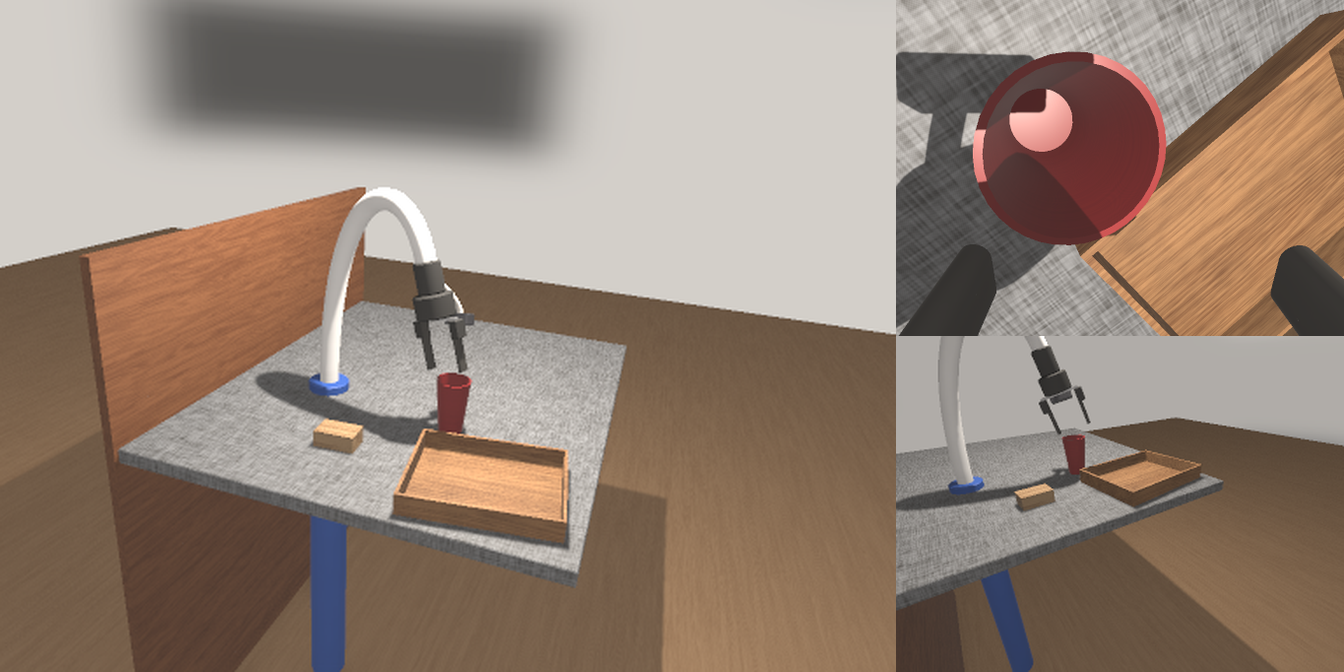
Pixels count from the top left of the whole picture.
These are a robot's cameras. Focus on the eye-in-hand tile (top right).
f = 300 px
how far should the hand go to the side and up or down to be in front of the cup at (1069, 148)
Reply in plain English.
For a straight-on approach to the cup at (1069, 148), shift the end effector 30 millimetres left and 3 millimetres up.

how far from the tray at (1265, 195) are the gripper tips right now
Reply in plain English.
Straight-line range from the fingertips to the tray at (1265, 195): 252 millimetres.

170 millimetres forward along the gripper axis — would that still leave it short of the cup at (1069, 148)?
Nope

